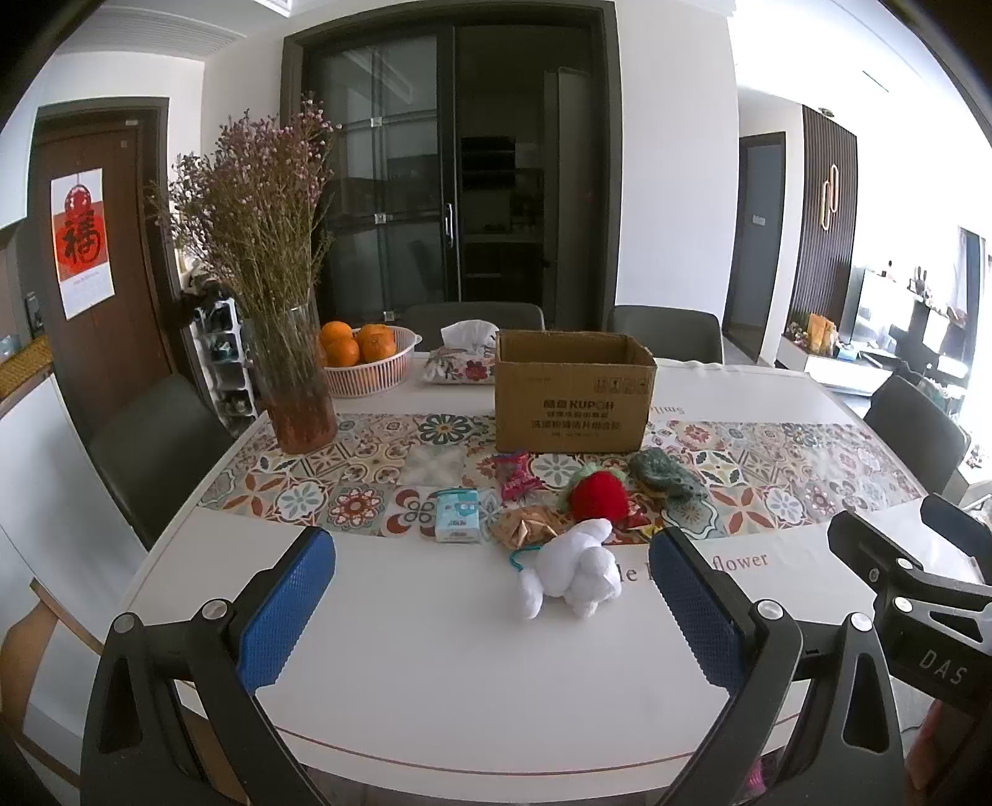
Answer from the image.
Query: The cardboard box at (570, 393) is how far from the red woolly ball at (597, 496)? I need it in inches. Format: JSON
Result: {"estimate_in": 6}
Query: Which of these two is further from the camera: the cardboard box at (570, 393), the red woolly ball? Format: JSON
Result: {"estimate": "cardboard box"}
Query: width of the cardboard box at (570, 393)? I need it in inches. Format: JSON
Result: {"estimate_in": 9}
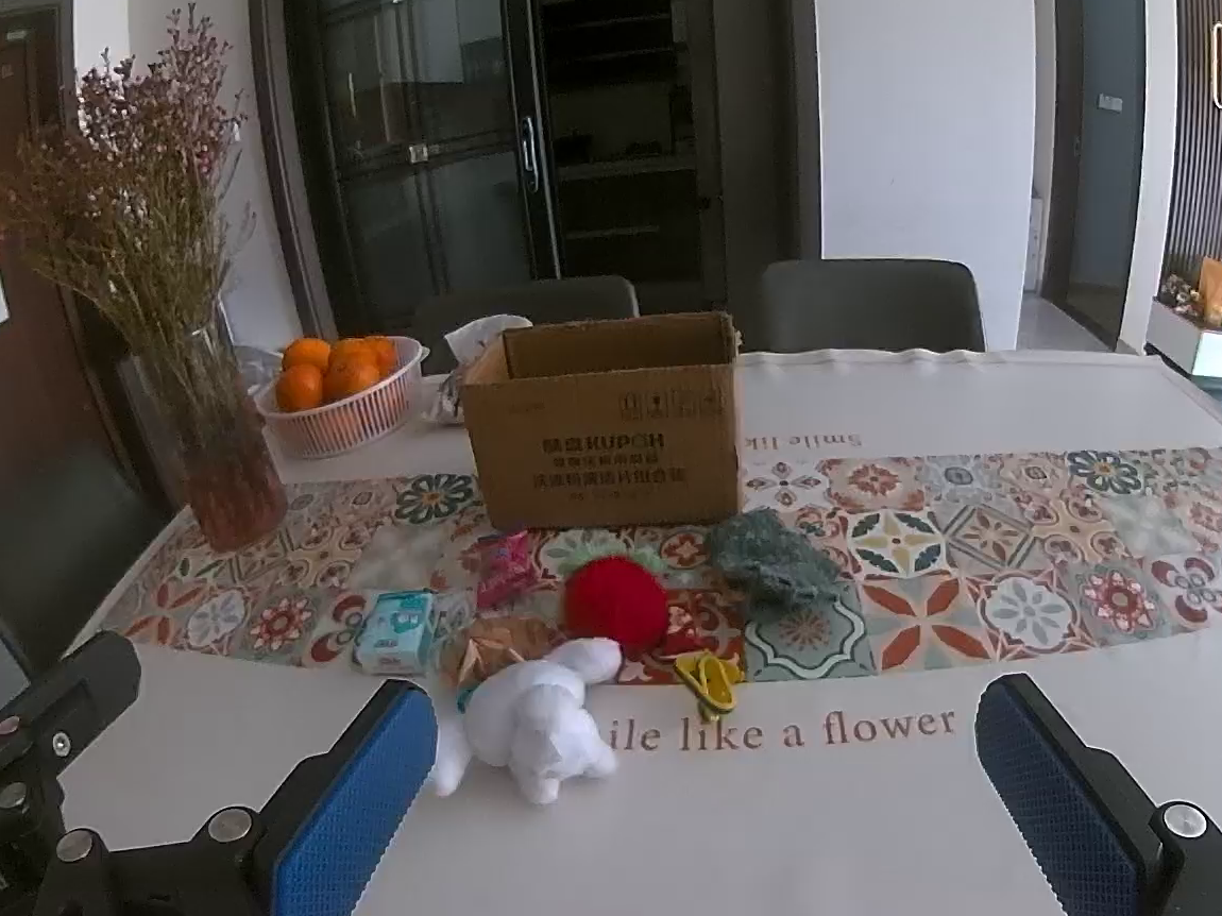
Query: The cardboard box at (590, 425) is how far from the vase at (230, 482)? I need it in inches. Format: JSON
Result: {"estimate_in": 17}
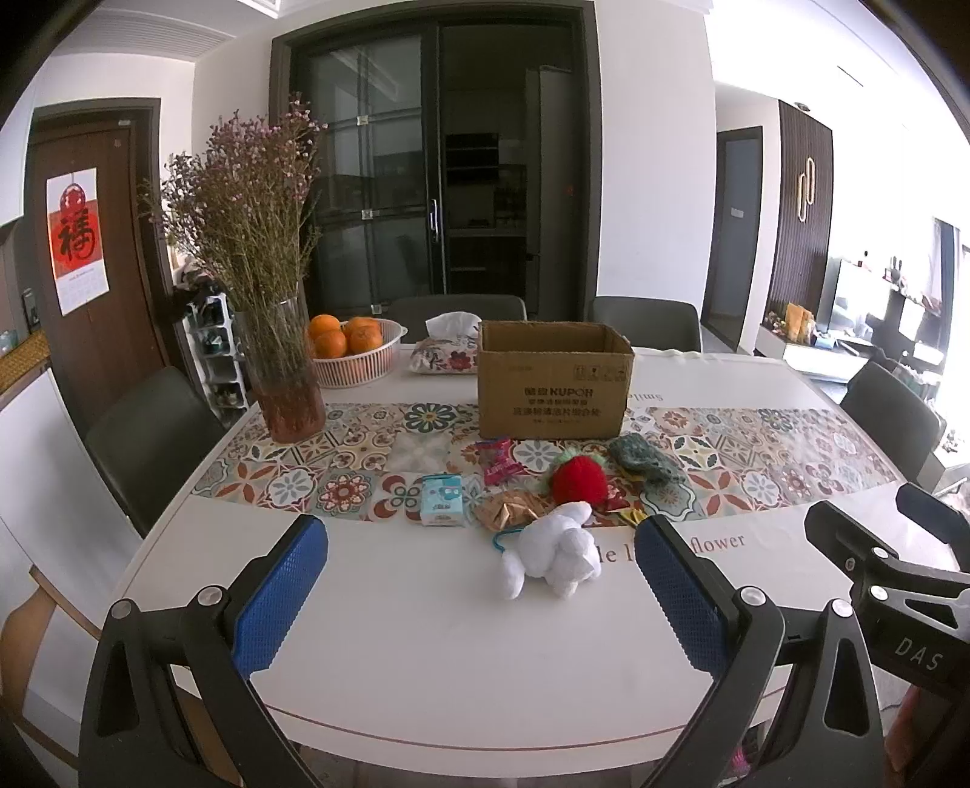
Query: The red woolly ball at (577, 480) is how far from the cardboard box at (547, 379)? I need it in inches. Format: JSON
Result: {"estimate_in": 6}
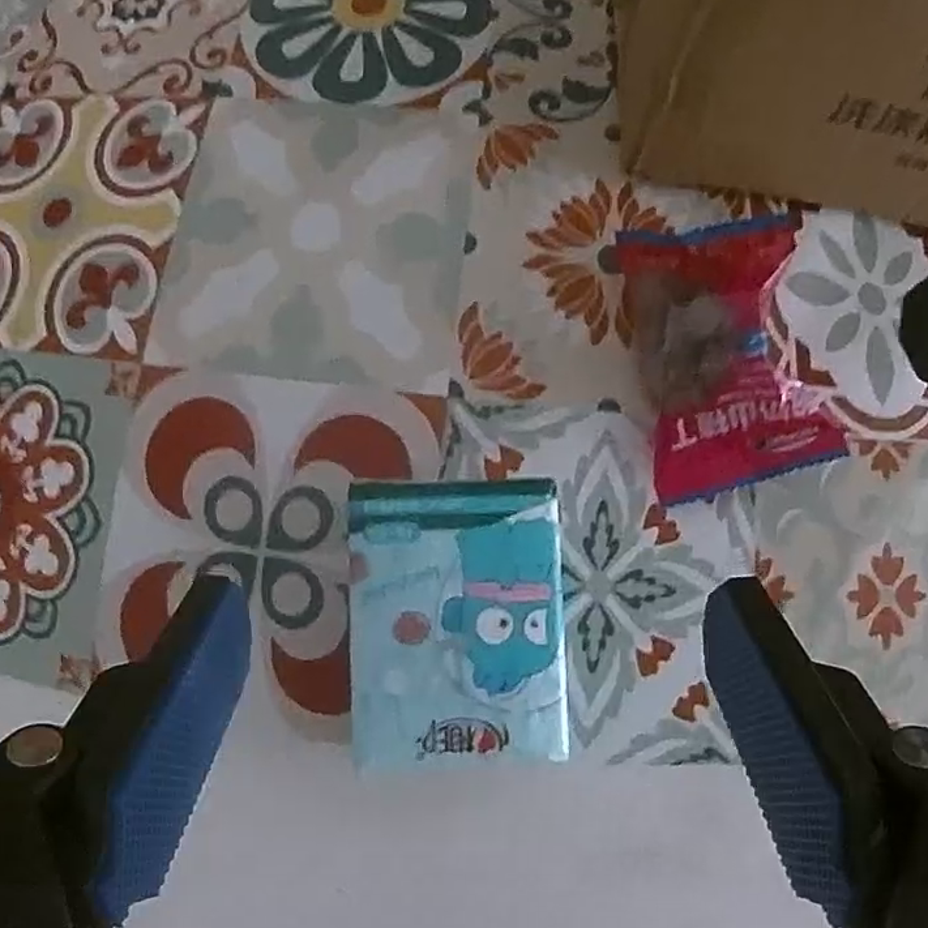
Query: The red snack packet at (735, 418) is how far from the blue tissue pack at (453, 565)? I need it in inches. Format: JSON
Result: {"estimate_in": 4}
